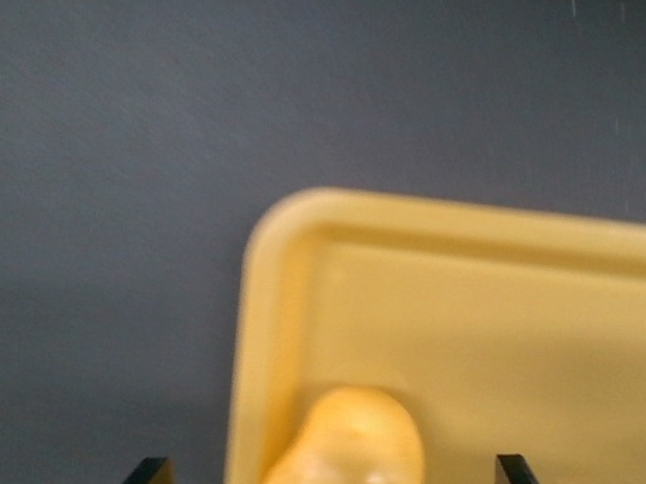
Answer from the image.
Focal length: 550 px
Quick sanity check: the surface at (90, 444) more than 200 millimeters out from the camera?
Yep
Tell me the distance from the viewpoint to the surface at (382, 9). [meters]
~0.270 meters
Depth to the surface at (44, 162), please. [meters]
~0.291 meters
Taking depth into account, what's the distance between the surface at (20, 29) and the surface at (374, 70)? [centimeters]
~17.5 centimeters
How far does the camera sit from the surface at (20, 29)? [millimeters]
~290 millimeters
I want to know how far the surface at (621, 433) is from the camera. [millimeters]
~259 millimeters
